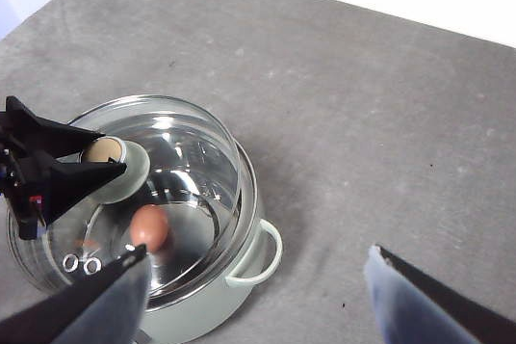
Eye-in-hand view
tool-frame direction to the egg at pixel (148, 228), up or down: down
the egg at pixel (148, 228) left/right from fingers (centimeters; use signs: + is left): 12.2
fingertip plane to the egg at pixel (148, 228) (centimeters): 31.0
